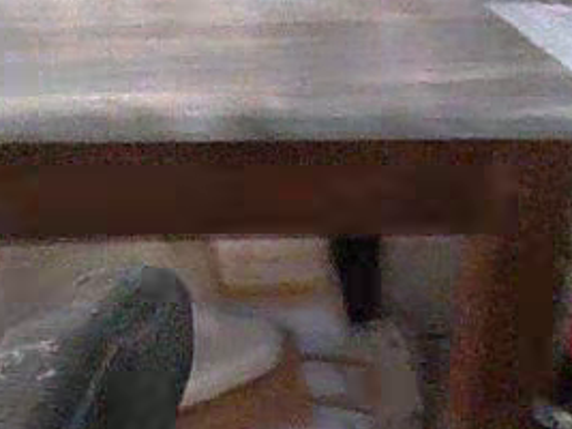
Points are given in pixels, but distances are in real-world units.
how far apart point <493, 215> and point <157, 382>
about 47.8 centimetres

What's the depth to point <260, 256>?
about 114.3 centimetres

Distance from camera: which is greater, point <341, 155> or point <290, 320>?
point <290, 320>

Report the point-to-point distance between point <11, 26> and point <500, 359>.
about 41.3 centimetres

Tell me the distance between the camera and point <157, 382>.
about 9.0 centimetres

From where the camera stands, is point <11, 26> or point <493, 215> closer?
point <493, 215>

